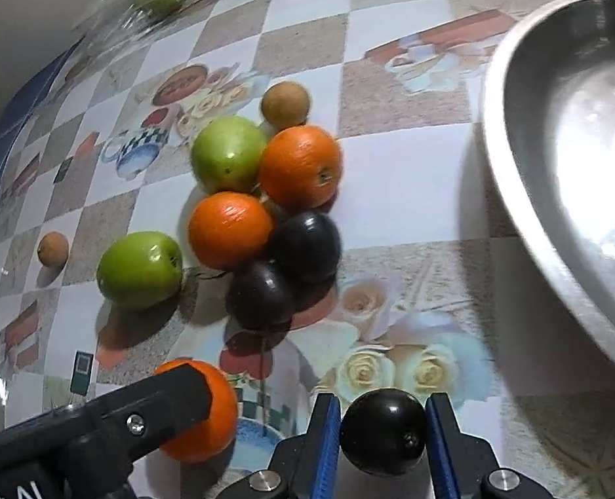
The picture puts the surface at (302, 221) at a depth of 16 cm.
Comparing how far the surface at (243, 475) and the surface at (273, 105) are from the camera, the farther is the surface at (273, 105).
Checking the surface at (509, 236) against the surface at (452, 57), the farther from the camera turns out to be the surface at (452, 57).
The depth of the surface at (301, 359) is 16 cm.
From where the picture was taken, the surface at (558, 196) is about 14 cm away.
The actual distance between the surface at (558, 196) and the surface at (273, 105) is close to 14 cm.
As the crow flies, the surface at (509, 236) to the surface at (243, 475) is 15 cm.
